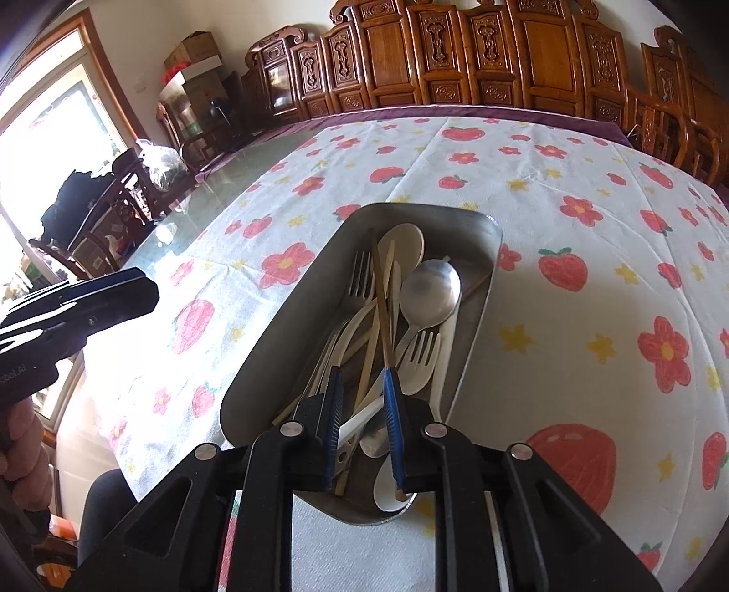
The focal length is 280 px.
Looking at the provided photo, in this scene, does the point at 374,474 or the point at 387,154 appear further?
the point at 387,154

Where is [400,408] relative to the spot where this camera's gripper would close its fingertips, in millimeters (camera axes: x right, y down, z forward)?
(12, -2, -38)

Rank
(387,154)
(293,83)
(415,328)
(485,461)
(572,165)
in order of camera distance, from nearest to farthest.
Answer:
(485,461) < (415,328) < (572,165) < (387,154) < (293,83)

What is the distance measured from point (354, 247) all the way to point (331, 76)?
140.2 cm

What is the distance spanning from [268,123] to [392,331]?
182.4cm

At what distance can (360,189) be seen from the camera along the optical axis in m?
0.354

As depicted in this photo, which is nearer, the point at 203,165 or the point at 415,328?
the point at 415,328

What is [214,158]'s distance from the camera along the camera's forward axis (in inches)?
52.02

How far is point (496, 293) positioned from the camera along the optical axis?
202 millimetres

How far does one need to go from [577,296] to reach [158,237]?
792 millimetres

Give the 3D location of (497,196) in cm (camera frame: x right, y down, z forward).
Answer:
(15.2, -12.5, 27.4)

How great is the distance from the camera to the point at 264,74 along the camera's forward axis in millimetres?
1191

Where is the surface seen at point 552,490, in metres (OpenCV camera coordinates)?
(0.048, 0.046, 0.047)

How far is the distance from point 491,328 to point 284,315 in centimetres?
14.4

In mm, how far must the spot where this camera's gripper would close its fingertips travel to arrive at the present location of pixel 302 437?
60

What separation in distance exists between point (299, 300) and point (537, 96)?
1.196m

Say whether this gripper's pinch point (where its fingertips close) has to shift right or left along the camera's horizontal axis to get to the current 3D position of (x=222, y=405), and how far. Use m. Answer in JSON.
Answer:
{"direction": "left", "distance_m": 0.083}

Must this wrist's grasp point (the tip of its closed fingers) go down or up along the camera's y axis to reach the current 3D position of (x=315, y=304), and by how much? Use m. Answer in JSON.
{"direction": "up", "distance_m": 0.038}

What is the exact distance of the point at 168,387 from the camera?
23.8 cm

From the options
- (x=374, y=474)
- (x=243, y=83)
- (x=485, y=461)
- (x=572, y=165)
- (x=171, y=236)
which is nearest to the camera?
(x=485, y=461)

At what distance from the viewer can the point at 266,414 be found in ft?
0.571

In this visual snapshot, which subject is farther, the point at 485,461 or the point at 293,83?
the point at 293,83

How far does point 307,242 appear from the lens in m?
0.310

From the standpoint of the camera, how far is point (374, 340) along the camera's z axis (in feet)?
0.630

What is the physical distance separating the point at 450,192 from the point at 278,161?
1.427 feet

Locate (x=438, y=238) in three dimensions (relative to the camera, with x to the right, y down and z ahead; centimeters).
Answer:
(6.1, -5.6, 21.8)

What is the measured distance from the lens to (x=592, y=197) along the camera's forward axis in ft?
0.768
